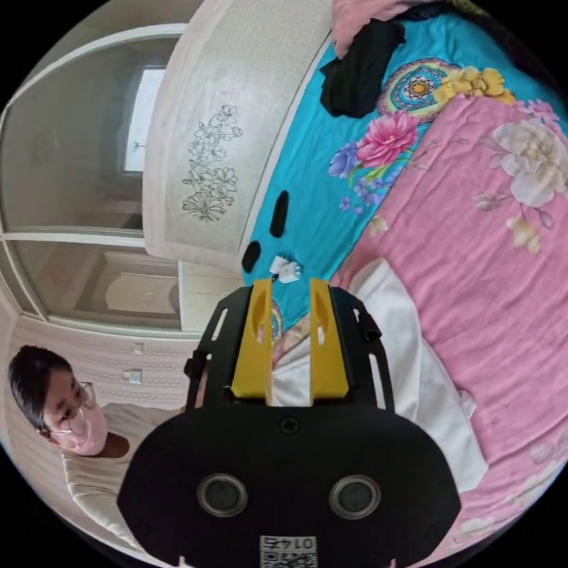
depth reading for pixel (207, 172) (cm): 56
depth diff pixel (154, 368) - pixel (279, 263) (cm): 80
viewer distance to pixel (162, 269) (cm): 222
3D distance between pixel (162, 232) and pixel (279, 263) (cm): 58
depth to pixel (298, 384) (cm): 36
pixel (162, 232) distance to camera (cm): 70
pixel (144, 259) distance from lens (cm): 219
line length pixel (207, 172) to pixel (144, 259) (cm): 236
